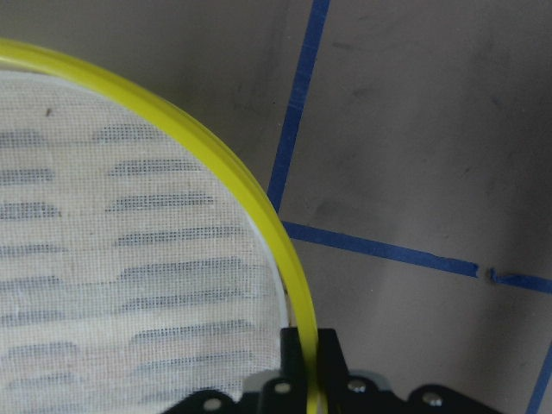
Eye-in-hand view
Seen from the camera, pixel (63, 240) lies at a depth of 16 cm.
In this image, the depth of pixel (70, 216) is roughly 16 cm.
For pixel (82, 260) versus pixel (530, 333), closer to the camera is pixel (82, 260).
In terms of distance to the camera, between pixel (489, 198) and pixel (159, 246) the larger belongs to pixel (489, 198).
